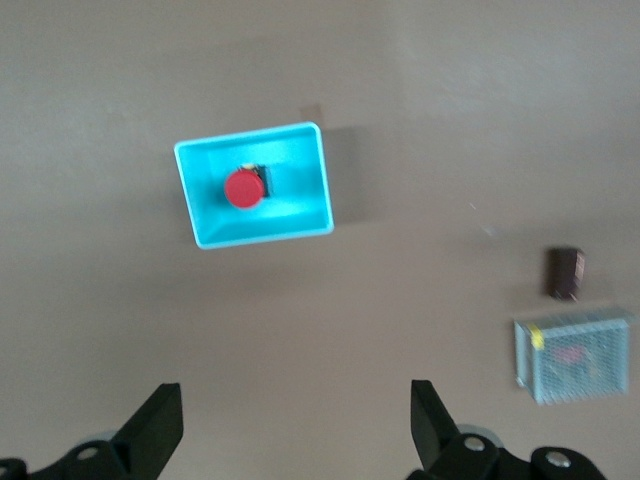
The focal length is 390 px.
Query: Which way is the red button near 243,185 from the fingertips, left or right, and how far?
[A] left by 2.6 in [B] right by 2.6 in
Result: [A] left by 2.6 in
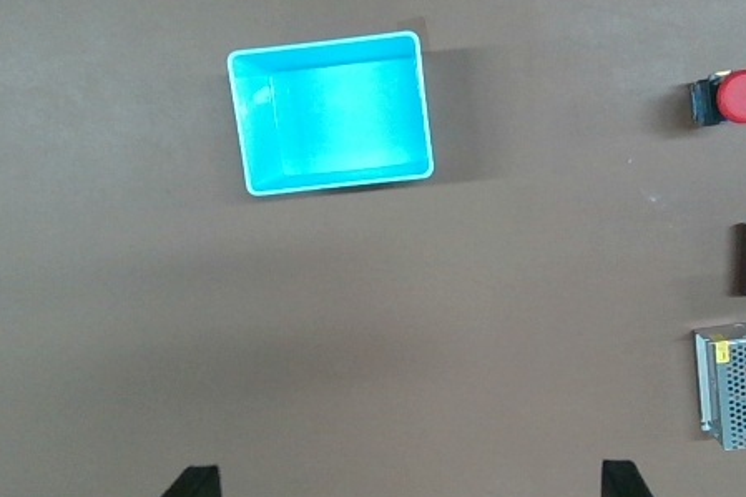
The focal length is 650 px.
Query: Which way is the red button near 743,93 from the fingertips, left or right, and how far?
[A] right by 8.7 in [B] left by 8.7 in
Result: [A] right by 8.7 in
